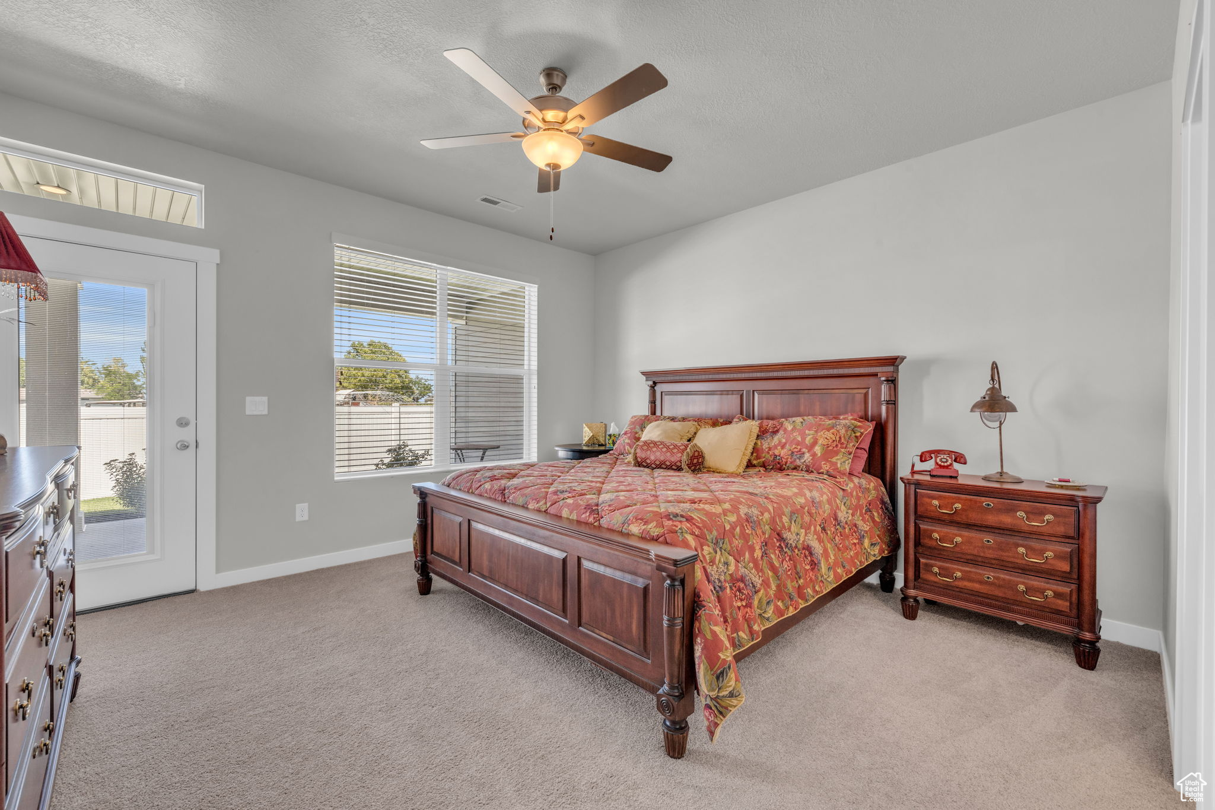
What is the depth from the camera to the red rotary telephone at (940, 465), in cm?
292.0
